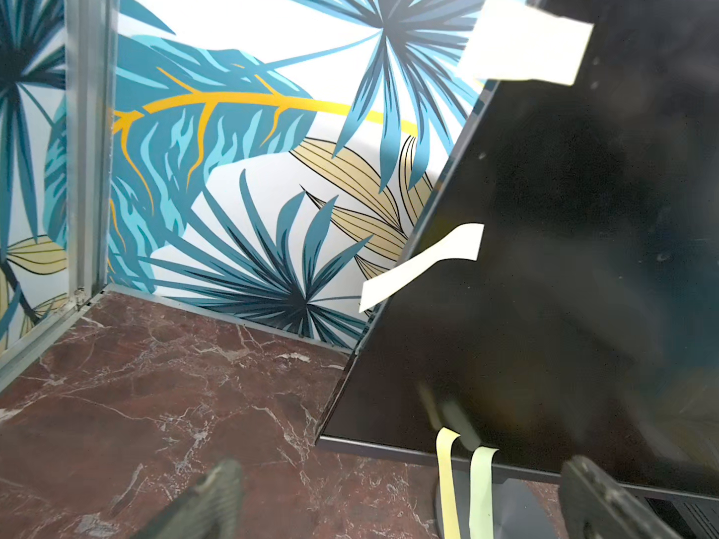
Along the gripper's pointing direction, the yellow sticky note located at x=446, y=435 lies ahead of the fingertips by 4.9 inches.
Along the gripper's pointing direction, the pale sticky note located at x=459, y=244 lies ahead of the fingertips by 3.9 inches.
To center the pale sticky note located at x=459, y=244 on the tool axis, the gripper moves 1.2 inches to the right and 1.0 inches up.
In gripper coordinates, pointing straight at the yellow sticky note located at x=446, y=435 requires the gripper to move down.
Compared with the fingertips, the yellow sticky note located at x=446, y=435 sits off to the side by 1.4 inches to the right.
